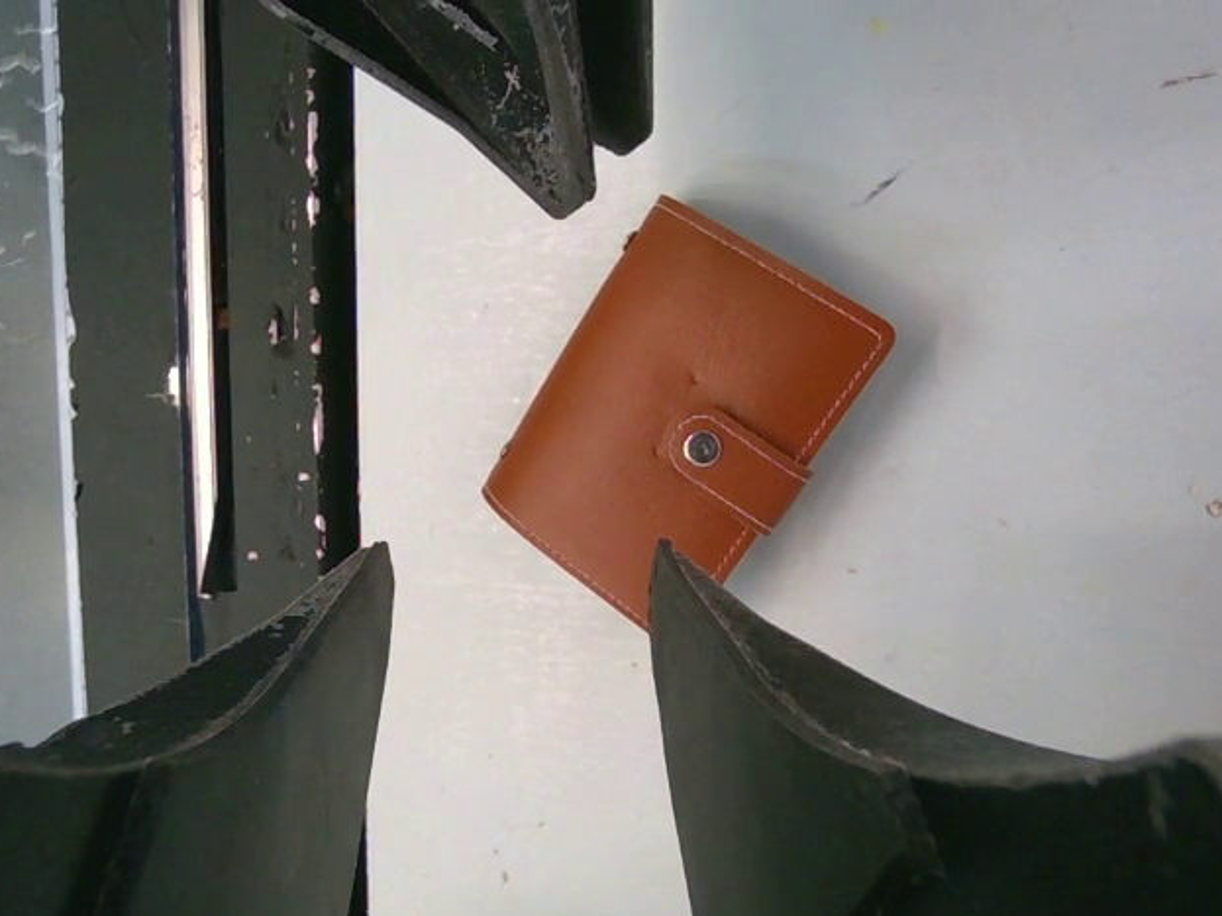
Planning a pinch grasp: is the wallet narrower than the 2.3 in finger gap?
A. Yes B. No
-> B
So how far away from us is the wallet in this picture?
A. 15.9 in B. 8.9 in
-> B
